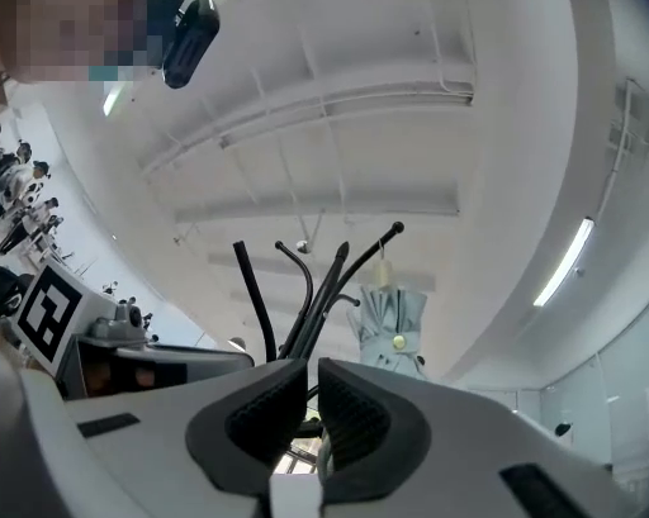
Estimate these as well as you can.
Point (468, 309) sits 1.53 metres from the camera.
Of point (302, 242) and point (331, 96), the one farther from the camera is point (302, 242).
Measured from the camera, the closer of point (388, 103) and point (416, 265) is point (388, 103).
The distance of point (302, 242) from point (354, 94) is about 1.60 metres.
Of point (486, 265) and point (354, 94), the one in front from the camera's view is point (486, 265).
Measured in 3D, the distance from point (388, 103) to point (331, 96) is 0.52 metres.
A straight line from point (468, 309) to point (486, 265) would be 0.52 metres long.
